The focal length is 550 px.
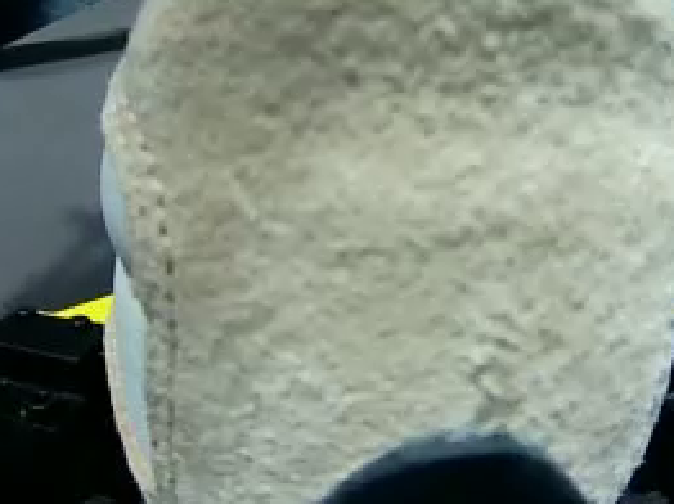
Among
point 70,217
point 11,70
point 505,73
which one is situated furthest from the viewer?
point 11,70

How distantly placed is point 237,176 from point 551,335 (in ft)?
0.102

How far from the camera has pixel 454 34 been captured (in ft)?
0.133

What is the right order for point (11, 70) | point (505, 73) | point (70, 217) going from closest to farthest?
point (505, 73)
point (70, 217)
point (11, 70)

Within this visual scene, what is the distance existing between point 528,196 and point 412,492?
0.029m

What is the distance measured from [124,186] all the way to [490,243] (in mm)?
33

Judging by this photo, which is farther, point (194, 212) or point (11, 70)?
point (11, 70)

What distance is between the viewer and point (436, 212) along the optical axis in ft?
0.144

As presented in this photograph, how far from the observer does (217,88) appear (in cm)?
4.4

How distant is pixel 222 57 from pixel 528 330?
3.6 centimetres

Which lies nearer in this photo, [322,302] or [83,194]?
[322,302]

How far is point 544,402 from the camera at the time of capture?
0.048 m

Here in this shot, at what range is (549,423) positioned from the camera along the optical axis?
0.049m

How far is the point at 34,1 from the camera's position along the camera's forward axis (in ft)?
3.162

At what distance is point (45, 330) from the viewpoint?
8.1cm

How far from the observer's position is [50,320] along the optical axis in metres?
0.085

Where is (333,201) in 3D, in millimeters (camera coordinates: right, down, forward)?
(0, -4, 44)

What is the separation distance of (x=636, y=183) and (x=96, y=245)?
0.193 m

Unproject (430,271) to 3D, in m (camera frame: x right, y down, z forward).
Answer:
(0.008, 0.002, 0.045)

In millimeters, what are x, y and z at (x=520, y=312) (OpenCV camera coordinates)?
(16, 6, 46)

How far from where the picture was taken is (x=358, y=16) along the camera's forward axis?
0.132ft

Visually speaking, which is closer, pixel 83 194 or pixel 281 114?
pixel 281 114
